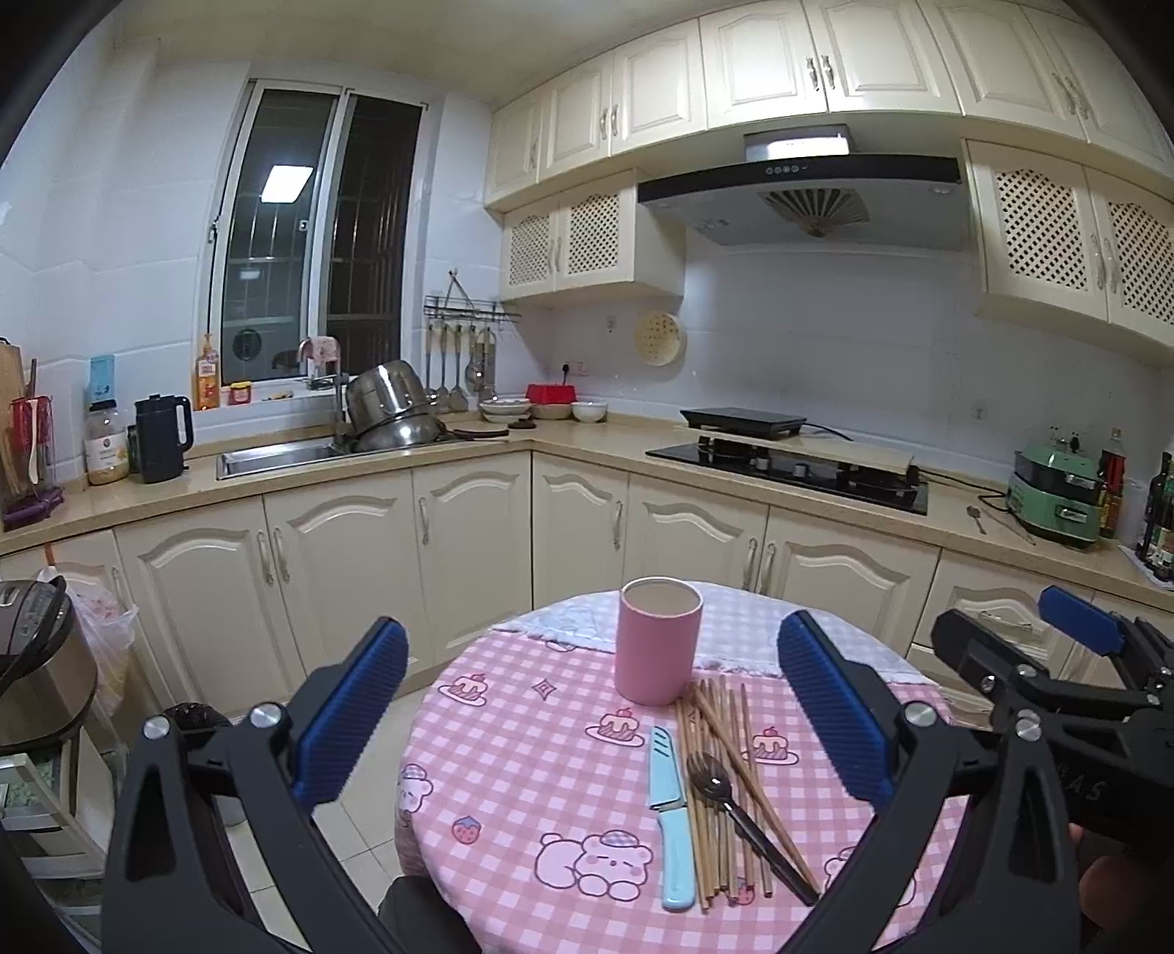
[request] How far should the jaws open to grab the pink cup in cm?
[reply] 7.6 cm.
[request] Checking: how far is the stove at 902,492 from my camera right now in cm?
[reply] 94.5 cm.
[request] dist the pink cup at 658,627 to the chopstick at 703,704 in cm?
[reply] 10.7 cm.
